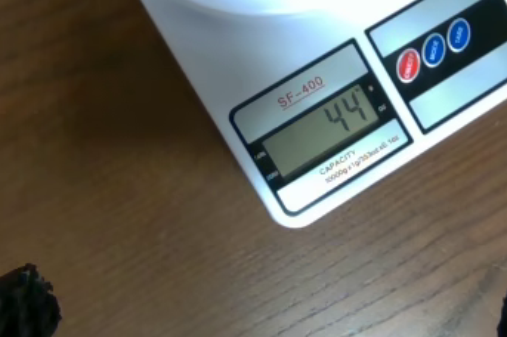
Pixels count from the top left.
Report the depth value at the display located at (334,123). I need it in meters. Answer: 0.216
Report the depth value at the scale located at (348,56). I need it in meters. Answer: 0.217
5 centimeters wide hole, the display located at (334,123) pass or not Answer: Yes.
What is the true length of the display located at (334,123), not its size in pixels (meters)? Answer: 0.051
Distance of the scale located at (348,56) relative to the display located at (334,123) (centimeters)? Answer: 3.1
